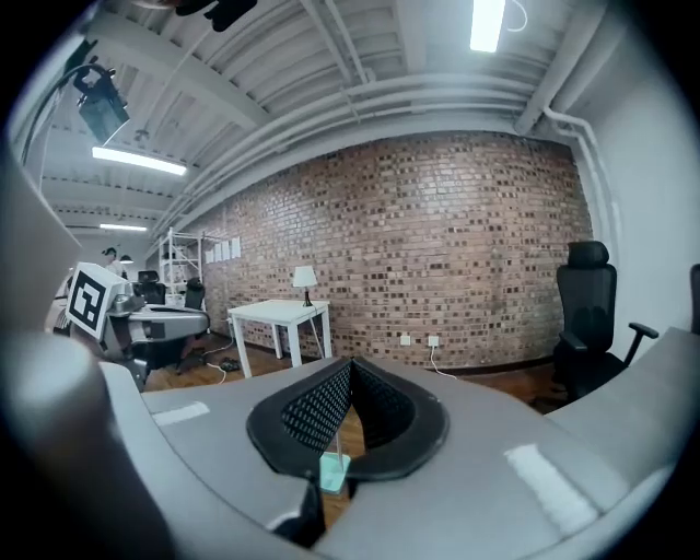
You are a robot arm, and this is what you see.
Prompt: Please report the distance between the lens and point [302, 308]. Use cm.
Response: 135.6 cm

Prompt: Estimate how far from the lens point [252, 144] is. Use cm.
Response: 150.3 cm

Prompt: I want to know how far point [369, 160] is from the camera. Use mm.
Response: 1437 mm

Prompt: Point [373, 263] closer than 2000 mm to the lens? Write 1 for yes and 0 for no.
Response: 1

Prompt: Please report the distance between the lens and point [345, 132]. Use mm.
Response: 1471 mm

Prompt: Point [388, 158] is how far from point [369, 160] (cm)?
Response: 19.6 cm

